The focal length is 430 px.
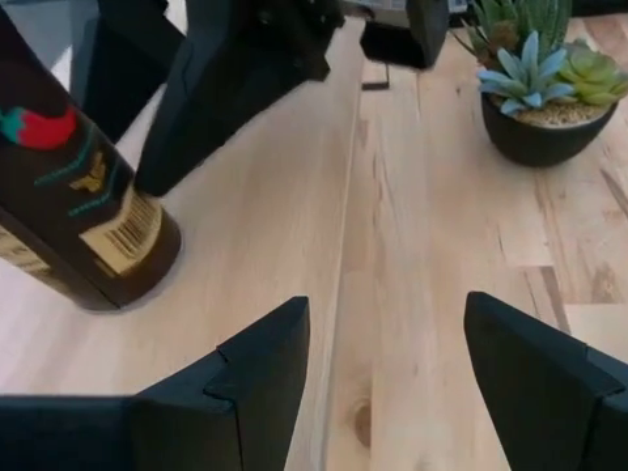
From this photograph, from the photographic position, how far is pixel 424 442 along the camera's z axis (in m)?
0.248

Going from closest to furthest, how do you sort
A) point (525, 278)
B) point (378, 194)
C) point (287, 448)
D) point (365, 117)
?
1. point (287, 448)
2. point (525, 278)
3. point (378, 194)
4. point (365, 117)

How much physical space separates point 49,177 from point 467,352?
0.816ft

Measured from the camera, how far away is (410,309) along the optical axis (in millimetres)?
298

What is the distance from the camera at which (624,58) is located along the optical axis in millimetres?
403

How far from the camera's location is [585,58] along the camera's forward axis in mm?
294

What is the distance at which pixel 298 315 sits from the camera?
0.089m

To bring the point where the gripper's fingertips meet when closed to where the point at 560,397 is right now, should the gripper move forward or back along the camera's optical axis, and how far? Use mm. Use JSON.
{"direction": "back", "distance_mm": 46}

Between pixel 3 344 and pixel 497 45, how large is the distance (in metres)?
0.330

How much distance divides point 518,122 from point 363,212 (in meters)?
0.139

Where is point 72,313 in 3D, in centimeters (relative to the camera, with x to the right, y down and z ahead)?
(-8.9, 2.9, 16.5)

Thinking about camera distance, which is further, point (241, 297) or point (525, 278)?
point (525, 278)

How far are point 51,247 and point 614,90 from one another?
0.342 metres

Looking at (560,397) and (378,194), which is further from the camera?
(378,194)

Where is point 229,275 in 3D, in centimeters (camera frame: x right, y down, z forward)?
(-3.1, 1.5, 16.2)

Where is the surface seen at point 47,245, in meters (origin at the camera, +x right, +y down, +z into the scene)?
(-0.076, 0.003, 0.128)

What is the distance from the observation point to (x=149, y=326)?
155 millimetres

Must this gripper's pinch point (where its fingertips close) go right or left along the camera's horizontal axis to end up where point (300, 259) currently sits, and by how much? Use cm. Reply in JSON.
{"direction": "left", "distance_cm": 2.5}

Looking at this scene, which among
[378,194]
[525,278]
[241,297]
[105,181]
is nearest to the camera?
[105,181]

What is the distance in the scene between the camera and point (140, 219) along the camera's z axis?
0.148 metres

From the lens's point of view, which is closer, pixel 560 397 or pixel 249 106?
pixel 560 397

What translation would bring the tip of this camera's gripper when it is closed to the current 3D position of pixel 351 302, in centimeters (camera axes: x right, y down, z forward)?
(0.7, 2.9, 20.2)

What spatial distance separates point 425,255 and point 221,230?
190 mm

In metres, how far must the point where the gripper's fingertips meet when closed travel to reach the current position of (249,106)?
0.090

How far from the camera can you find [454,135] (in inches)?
15.18

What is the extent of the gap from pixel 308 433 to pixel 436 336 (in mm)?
181

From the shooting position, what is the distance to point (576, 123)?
0.948 feet
